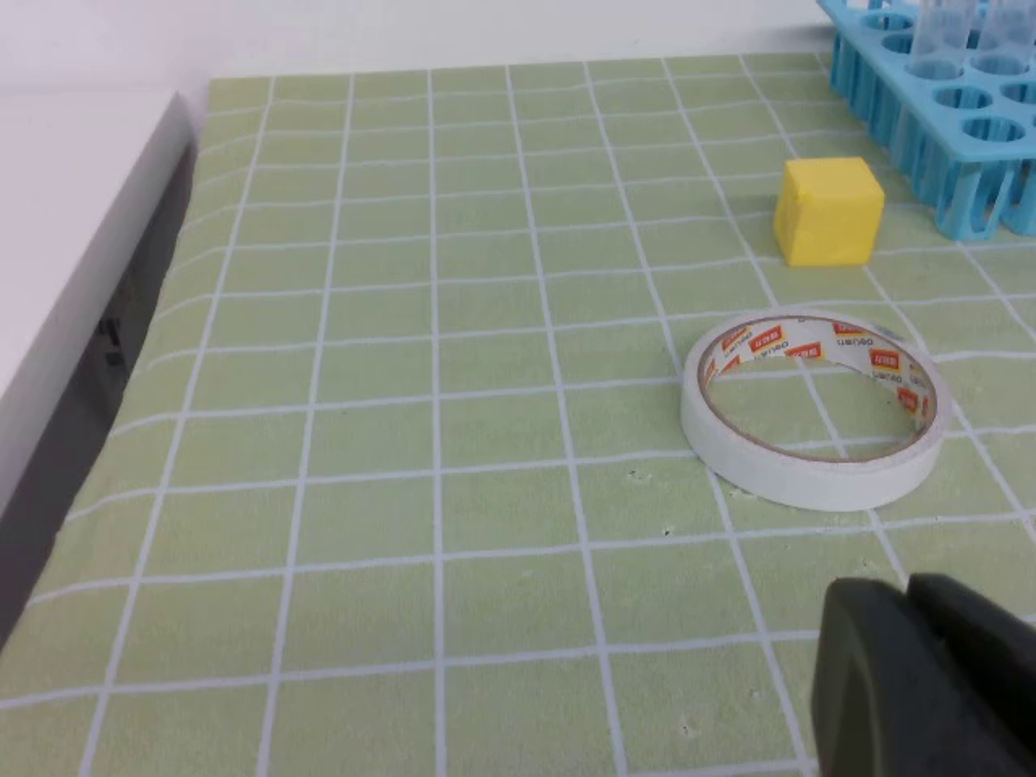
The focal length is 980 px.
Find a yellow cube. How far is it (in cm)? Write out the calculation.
Pixel: (826, 209)
Edge pixels: (829, 157), (829, 266)
Size in pixels = 266 - 157 = 109 px
Real size ≈ 5.0 cm
Distance = focal length × real size / size in pixels = 980 × 5.0 / 109 = 45.0 cm
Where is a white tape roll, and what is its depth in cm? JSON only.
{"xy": [813, 410], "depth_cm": 38.1}
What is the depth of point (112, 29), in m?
0.632
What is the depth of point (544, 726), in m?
0.281
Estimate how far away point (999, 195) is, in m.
0.457
